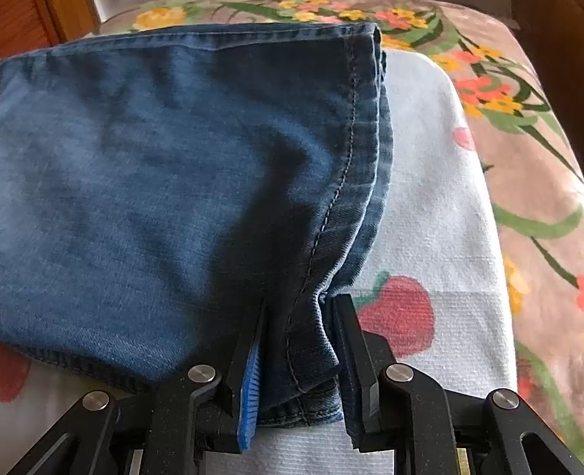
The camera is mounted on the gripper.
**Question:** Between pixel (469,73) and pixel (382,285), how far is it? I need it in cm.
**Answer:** 78.0 centimetres

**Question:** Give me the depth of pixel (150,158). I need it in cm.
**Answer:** 16.1 centimetres

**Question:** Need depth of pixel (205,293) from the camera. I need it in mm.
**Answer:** 122 millimetres

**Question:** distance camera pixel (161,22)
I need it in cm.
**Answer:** 97.2 centimetres

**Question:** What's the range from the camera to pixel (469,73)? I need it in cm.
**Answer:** 68.4 centimetres

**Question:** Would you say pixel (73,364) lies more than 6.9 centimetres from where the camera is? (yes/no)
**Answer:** yes

